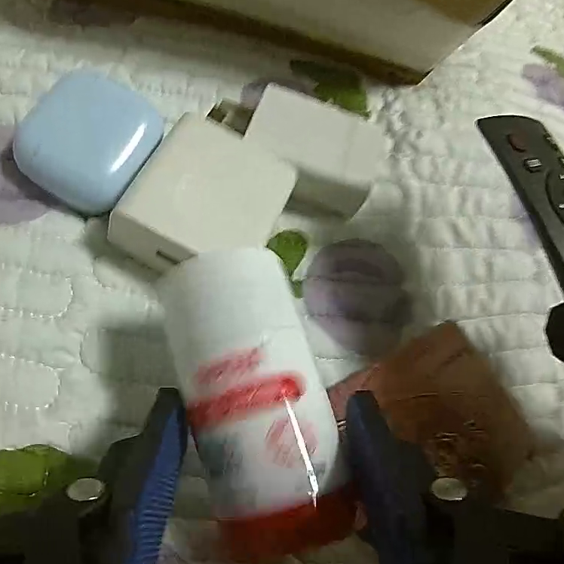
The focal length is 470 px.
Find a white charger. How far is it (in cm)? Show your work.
Location: (209, 191)
Endpoints: (142, 167), (265, 242)
Size in pixels = √((265 - 142)² + (242 - 167)²) = 144 px
True size ≈ 4.8 cm
Depth = focal length × true size / size in pixels = 470 × 4.8 / 144 = 15.7 cm
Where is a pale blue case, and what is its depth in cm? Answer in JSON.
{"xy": [87, 134], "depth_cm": 14.7}
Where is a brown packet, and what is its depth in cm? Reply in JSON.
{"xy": [439, 396], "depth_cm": 15.3}
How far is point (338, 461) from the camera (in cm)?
9.8
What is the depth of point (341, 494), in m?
0.094
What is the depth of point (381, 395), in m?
0.150
